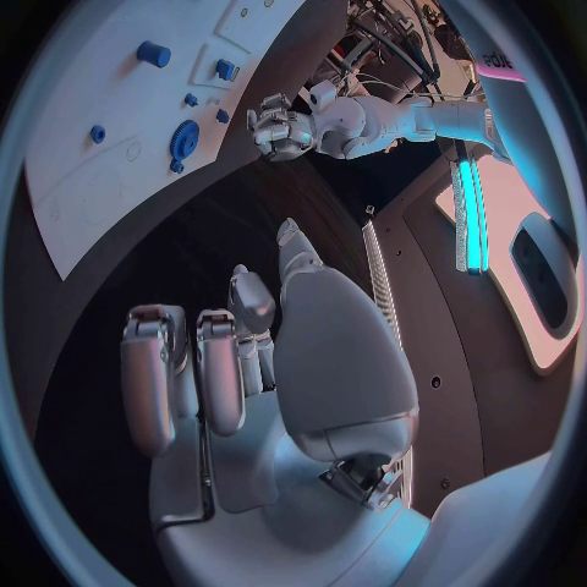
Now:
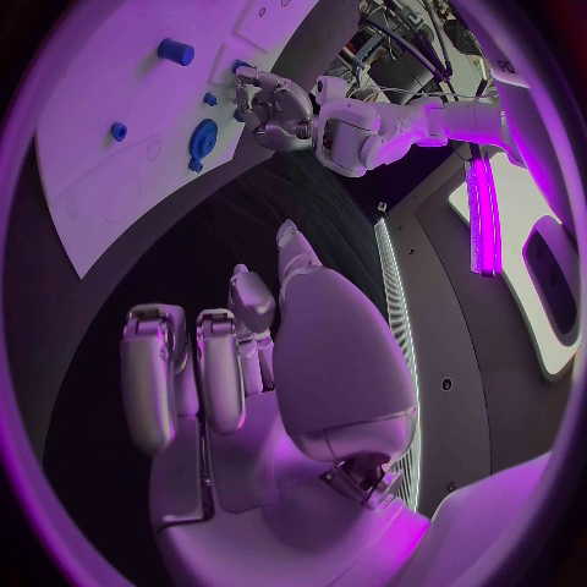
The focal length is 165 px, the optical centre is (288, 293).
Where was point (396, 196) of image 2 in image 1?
[384, 199]
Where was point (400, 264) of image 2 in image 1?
[388, 266]
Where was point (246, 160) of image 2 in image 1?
[231, 162]
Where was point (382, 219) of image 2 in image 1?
[369, 222]
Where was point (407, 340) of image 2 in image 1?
[396, 338]
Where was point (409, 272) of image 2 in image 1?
[396, 273]
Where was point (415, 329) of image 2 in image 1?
[402, 328]
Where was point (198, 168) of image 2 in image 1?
[180, 169]
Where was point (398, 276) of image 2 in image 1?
[385, 278]
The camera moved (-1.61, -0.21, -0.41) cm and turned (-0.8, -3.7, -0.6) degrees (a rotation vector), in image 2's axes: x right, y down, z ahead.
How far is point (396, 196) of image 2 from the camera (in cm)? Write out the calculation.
Same point in image 1: (384, 199)
Lens distortion: too large to triangulate
Depth by eye: about 224.7 cm
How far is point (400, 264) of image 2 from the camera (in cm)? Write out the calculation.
Same point in image 1: (388, 266)
Lens distortion: too large to triangulate
Depth by eye: about 177.6 cm
